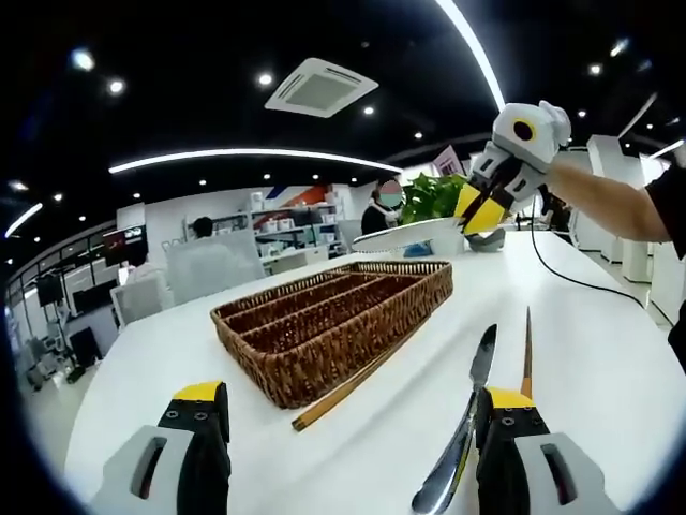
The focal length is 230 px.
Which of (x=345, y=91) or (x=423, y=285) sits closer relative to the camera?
(x=423, y=285)

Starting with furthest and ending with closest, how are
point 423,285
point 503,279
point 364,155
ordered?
point 364,155 → point 503,279 → point 423,285

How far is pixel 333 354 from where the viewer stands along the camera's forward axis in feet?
0.598

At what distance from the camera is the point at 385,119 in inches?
109.67

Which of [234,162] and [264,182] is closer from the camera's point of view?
[234,162]

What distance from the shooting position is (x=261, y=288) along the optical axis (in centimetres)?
74.9

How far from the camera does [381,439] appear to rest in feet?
0.383

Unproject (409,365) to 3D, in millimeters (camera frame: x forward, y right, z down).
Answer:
(198, 52, 82)

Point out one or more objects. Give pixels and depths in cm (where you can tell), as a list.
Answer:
- wooden-handled utensil (526, 354): 15.8 cm
- white table (600, 354)
- brown wicker tray (322, 322): 28.0 cm
- steel table knife (470, 413): 11.9 cm
- green plant (431, 193): 70.8 cm
- black cable (590, 285)

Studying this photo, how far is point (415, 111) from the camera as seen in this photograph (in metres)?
2.550

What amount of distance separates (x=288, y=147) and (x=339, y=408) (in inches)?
155.81

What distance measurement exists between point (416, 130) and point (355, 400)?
413.9 centimetres

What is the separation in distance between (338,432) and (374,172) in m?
5.385

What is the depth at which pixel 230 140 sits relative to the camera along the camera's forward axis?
7.872ft

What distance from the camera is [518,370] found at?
0.469ft

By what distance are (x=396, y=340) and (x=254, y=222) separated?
4.022 meters

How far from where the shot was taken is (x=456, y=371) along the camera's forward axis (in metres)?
0.171

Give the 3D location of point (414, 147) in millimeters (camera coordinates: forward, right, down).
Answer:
(3901, 1195, -2632)
